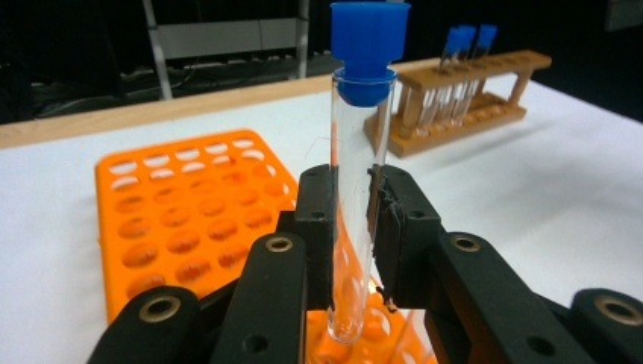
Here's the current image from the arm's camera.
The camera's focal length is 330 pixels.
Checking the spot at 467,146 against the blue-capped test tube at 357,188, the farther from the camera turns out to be the spot at 467,146.
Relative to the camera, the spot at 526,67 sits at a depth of 40.1 centimetres.
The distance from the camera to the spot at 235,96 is 49.4 centimetres.
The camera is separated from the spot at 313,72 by 223.5 centimetres.
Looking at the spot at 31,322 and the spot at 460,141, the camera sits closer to the spot at 31,322.
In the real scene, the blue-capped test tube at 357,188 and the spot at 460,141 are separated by 37.1 centimetres, point to point.
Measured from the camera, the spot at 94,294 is 20.9 centimetres away.
